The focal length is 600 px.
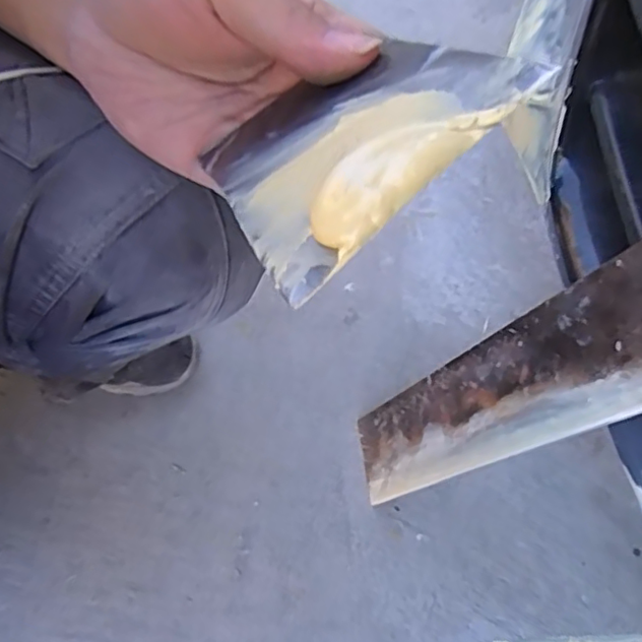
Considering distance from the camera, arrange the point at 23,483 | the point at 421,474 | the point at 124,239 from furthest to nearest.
the point at 23,483 > the point at 421,474 > the point at 124,239

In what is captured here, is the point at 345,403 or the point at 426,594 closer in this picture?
the point at 426,594

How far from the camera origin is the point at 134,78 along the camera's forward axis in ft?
0.772

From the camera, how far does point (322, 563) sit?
1.815 feet

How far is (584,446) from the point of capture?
1.979 ft

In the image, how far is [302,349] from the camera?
0.653 metres

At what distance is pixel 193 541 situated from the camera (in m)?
0.564

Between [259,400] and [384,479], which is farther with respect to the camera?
[259,400]

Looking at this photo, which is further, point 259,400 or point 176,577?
point 259,400

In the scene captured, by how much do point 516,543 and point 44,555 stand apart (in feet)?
1.490

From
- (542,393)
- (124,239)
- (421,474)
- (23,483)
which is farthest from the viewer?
(23,483)

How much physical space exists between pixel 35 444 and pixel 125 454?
9.3cm

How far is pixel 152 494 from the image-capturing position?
1.911 ft

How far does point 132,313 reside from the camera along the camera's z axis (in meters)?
0.291

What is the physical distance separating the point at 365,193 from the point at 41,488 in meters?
0.573

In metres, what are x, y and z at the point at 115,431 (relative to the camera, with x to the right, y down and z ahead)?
(-0.210, 0.115, 0.611)

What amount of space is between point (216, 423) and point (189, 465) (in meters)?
0.051

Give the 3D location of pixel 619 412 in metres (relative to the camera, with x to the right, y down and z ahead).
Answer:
(0.169, 0.053, 0.332)

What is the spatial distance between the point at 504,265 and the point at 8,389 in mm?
564

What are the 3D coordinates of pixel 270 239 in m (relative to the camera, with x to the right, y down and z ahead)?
(-0.013, -0.020, 0.158)

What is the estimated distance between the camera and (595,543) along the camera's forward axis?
0.558 m

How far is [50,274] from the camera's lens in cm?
27.4

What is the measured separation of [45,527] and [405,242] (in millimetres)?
487
